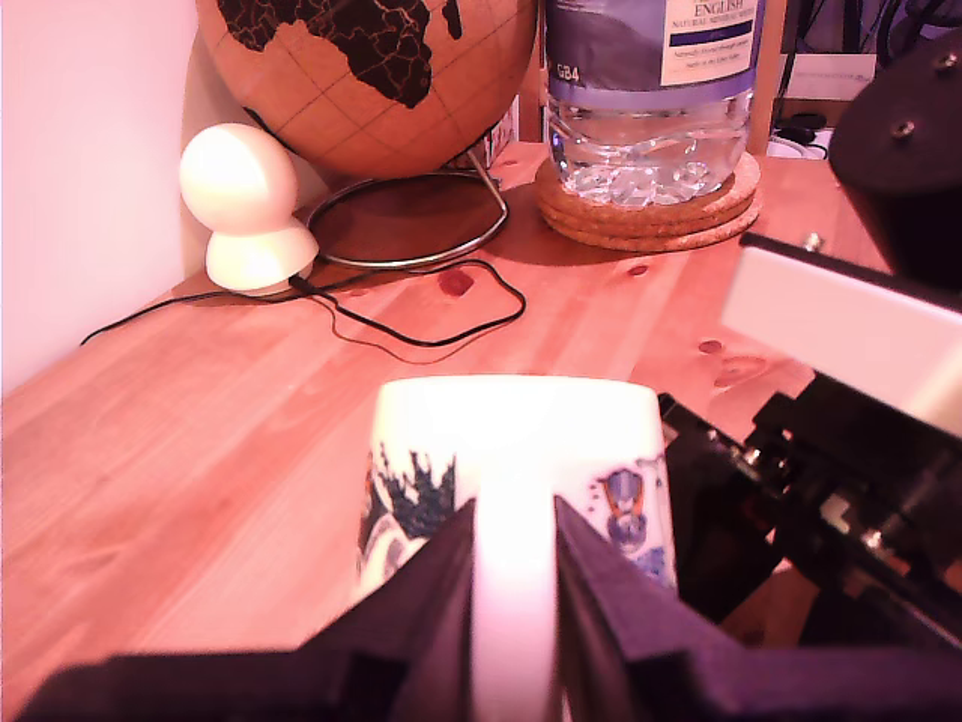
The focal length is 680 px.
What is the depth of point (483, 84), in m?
0.478
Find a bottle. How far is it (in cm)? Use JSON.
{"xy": [650, 75], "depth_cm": 45.7}
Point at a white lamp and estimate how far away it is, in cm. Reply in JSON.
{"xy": [238, 179], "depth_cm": 47.5}
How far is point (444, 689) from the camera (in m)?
0.094
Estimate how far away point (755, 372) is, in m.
0.404
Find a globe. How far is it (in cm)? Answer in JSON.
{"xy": [379, 89], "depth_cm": 44.9}
